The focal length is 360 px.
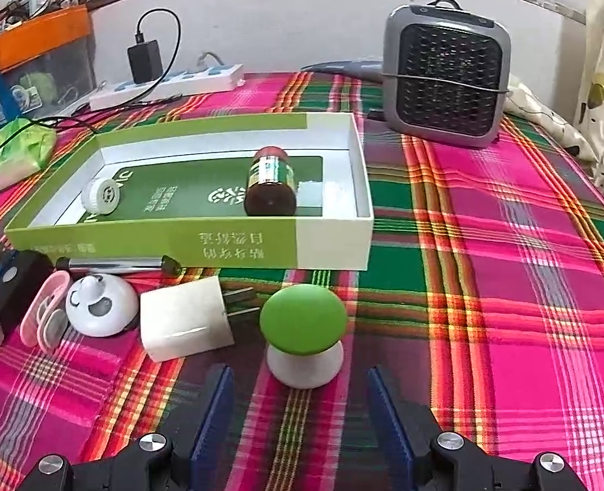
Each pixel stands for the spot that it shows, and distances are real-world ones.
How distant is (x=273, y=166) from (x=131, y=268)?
103 millimetres

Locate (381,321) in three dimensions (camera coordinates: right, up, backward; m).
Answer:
(0.038, -0.036, -0.164)

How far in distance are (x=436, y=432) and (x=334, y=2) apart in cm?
69.6

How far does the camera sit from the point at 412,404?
8.8 cm

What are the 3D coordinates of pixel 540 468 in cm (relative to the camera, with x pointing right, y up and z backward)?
(5.6, -4.9, -5.6)

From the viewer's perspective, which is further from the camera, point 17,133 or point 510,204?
point 17,133

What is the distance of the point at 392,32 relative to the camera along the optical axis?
269 mm

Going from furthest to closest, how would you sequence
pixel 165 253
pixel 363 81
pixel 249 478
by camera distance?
pixel 363 81, pixel 165 253, pixel 249 478

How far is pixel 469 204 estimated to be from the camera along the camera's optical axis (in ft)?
0.78

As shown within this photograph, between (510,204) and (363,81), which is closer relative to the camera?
(510,204)

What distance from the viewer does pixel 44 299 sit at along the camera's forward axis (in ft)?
0.54

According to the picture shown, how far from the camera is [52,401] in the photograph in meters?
0.13

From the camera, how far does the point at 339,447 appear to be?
0.12 meters

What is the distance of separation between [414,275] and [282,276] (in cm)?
7.1

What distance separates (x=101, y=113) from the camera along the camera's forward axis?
1.506ft

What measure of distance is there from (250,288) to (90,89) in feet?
2.53

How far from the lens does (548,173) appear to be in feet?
0.95

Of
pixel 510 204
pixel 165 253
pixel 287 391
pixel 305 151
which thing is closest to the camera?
pixel 287 391

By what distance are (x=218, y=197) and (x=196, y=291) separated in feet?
0.34

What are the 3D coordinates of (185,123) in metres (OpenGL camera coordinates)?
(-0.100, 0.107, -0.284)

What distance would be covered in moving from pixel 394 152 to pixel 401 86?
2.49 inches

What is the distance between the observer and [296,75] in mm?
518

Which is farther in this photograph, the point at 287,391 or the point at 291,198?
the point at 291,198
